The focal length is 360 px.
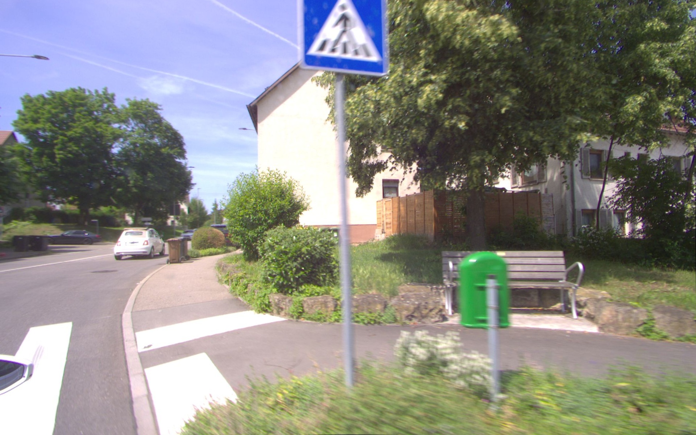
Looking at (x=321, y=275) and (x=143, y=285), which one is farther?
(x=143, y=285)

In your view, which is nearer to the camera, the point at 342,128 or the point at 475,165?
the point at 342,128

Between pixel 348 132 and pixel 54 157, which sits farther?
pixel 54 157

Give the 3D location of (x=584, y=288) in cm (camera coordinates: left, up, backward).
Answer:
(-429, -112, -646)

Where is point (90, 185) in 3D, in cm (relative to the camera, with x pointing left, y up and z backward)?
(3250, 475, -4479)

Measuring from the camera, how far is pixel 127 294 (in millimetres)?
7902

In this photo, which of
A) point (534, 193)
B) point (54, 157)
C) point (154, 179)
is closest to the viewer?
point (534, 193)

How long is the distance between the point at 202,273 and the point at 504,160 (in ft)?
29.2

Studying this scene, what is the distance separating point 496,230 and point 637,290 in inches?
323

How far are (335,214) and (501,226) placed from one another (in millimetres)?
8365

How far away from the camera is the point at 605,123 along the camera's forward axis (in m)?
6.96

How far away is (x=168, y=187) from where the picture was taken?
47.7 metres

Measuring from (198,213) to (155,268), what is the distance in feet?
236

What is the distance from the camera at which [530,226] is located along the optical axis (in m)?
13.1

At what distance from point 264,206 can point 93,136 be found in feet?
137

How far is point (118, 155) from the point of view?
41.4m

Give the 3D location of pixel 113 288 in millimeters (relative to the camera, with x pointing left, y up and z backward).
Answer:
(5753, -1511, -8723)

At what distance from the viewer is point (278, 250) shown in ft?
19.3

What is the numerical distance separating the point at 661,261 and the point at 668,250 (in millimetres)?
1028

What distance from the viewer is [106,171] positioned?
40.7 m

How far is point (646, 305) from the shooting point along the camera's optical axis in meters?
5.33

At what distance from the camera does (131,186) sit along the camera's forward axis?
138 ft

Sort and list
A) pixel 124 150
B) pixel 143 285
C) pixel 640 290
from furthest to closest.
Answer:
pixel 124 150, pixel 143 285, pixel 640 290
